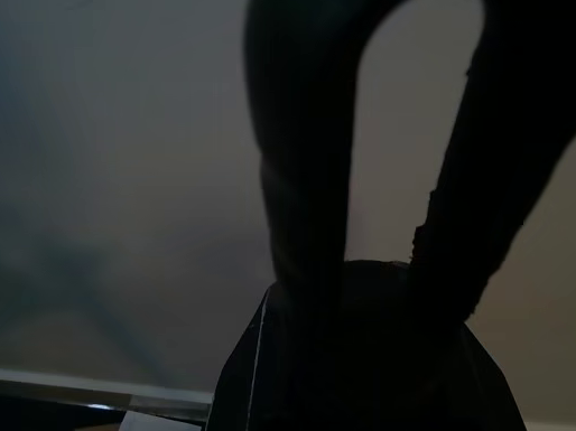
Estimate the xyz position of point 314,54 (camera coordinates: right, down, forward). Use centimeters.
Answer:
(0.4, -2.4, 6.7)

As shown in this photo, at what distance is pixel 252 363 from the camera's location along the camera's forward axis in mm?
70

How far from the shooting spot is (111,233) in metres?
0.40

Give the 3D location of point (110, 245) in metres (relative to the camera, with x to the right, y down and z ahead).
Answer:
(-0.159, 0.027, 0.417)

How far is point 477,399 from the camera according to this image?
67mm

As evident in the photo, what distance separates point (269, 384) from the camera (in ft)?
0.22

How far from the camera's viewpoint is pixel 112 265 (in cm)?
44.4

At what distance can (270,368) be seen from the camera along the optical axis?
6.9cm

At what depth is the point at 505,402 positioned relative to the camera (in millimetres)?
67

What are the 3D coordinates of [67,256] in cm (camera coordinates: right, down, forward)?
(-21.0, 3.9, 44.3)

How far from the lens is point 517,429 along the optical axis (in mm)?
65

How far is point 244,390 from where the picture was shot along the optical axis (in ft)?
0.22
